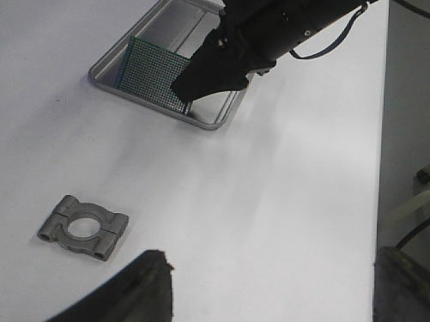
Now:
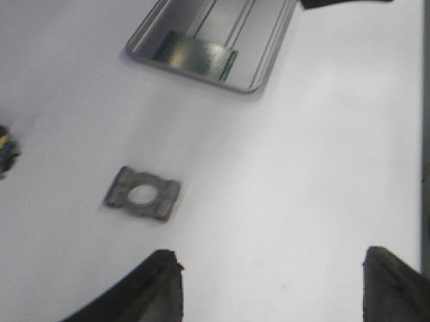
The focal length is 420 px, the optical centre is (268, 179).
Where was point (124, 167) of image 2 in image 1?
[67, 196]
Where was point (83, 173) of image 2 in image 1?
[19, 198]
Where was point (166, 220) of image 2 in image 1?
[106, 257]
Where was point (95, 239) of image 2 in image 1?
[22, 275]
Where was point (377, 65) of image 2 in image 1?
[340, 116]
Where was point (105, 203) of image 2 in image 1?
[39, 235]
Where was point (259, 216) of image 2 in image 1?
[213, 259]
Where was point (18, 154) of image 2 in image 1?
out of view
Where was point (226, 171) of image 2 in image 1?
[181, 208]
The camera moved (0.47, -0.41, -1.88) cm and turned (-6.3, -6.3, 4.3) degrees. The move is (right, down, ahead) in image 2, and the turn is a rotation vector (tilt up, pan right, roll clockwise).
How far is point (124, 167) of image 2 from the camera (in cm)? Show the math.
Same point in image 1: (67, 196)
Lens distortion: small
Corrected for the turn = (67, 196) rotated by (6.3, 6.3, -4.3) degrees = (121, 163)
Disparity in y = 163 - 167 = -4 px, too small to triangulate
Estimated depth ≈ 35.9 cm
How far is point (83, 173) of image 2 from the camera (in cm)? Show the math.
Same point in image 1: (19, 198)
Lens distortion: small
Corrected for the turn = (19, 198) rotated by (6.3, 6.3, -4.3) degrees = (78, 168)
Disparity in x = 78 - 83 = -5 px, too small to triangulate
Estimated depth ≈ 36.4 cm
